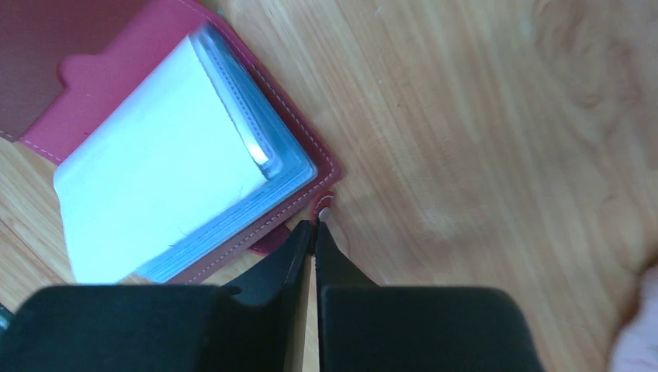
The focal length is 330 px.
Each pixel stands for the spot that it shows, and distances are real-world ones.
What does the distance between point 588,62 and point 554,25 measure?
0.72 inches

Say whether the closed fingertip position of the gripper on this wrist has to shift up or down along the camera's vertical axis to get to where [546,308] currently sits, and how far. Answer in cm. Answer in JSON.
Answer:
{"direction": "down", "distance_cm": 4.1}

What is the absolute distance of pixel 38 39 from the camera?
137 millimetres

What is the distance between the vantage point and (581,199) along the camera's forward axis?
13.6 cm

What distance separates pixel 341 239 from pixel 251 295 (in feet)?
0.316

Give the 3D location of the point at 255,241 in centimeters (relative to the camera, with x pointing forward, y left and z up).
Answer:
(16.6, 3.5, -2.9)

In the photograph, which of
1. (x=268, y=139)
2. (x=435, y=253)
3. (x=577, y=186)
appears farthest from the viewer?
(x=435, y=253)

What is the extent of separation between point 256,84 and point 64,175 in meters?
0.094

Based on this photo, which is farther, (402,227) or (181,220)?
(402,227)

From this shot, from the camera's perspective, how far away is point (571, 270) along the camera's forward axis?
15.0 cm

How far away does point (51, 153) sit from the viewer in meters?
0.165

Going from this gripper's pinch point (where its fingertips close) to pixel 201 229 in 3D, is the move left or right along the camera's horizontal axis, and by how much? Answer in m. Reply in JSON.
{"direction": "left", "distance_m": 0.038}

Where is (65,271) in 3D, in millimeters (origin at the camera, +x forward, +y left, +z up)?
(209, 165, -55)

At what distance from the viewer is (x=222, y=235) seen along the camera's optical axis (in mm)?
140

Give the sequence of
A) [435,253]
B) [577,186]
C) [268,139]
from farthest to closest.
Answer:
[435,253] > [577,186] > [268,139]

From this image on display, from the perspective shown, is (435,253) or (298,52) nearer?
(298,52)

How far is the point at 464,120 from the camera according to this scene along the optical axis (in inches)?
5.10

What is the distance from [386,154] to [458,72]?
0.135 ft

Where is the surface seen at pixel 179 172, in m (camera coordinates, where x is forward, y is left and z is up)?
(0.117, 0.051, 0.004)

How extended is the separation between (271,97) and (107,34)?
0.234 ft

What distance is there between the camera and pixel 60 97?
15.0cm

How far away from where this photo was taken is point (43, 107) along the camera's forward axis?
0.153 metres

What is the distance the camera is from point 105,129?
0.137 meters

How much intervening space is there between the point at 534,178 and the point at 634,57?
0.165ft

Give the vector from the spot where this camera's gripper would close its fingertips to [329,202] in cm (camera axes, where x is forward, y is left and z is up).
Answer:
(0.6, -0.7, 1.1)

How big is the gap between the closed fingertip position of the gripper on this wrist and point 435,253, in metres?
0.060

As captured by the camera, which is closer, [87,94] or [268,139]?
[268,139]
